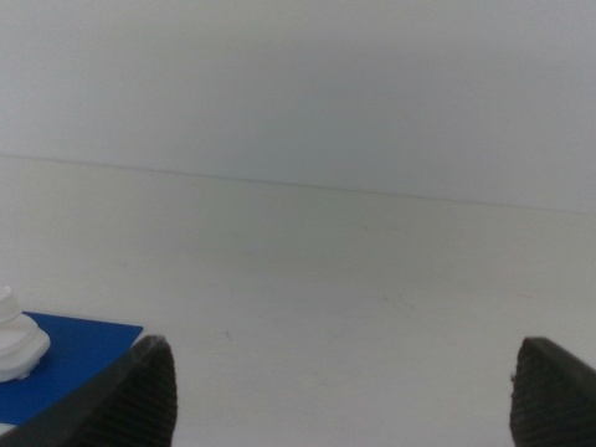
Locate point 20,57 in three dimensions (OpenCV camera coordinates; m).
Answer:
(-0.313, -0.187, 0.649)

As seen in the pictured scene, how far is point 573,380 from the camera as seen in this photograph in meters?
0.094

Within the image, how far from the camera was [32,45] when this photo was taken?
641 millimetres

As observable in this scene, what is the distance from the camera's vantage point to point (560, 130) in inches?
23.36

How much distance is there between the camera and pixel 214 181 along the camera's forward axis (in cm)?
66.0

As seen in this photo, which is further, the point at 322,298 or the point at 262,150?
the point at 262,150

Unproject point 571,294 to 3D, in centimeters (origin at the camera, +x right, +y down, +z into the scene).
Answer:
(23.5, 6.1, 47.7)

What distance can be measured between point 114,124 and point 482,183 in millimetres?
430

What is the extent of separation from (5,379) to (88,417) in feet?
1.065

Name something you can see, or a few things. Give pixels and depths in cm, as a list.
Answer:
- mat (57, 361): 38.1 cm

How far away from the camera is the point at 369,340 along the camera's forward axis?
413 millimetres

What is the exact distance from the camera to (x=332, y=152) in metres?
0.645

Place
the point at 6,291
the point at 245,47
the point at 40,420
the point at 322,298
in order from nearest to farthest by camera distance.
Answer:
1. the point at 40,420
2. the point at 6,291
3. the point at 322,298
4. the point at 245,47

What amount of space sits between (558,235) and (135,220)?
1.420ft

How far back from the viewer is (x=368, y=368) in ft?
1.265

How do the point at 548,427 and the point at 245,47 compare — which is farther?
the point at 245,47

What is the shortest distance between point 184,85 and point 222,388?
0.382 meters

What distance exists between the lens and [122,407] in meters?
0.089
